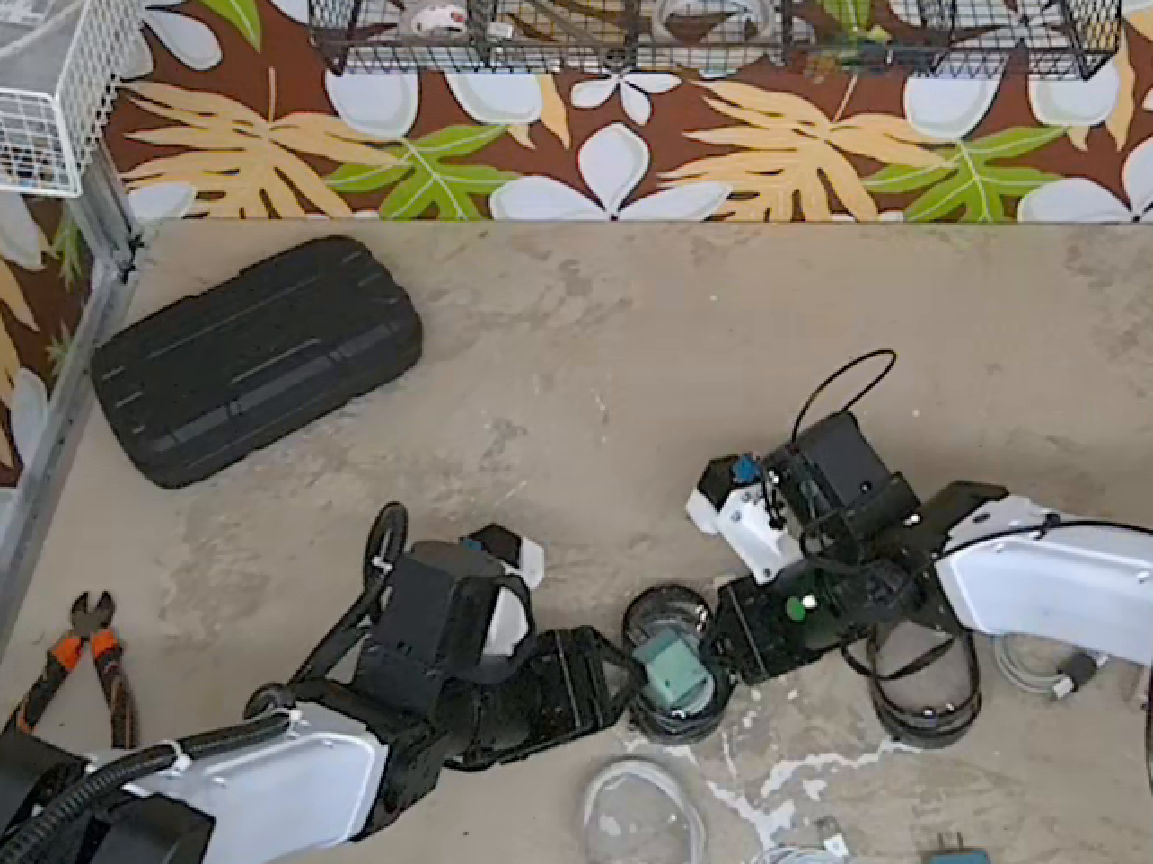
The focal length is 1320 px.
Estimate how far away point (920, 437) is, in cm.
109.3
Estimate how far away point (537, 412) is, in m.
1.111
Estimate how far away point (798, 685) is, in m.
0.947
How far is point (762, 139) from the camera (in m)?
1.193
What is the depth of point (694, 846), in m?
0.853
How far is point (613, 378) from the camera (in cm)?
113.1
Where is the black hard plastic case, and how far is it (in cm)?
(189, 383), 104.4 cm
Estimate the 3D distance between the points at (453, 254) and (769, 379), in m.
0.325
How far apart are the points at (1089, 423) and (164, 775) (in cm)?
81.5
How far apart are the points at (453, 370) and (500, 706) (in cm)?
41.0
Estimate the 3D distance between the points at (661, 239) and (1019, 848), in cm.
62.0
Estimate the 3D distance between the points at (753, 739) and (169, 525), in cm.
48.8
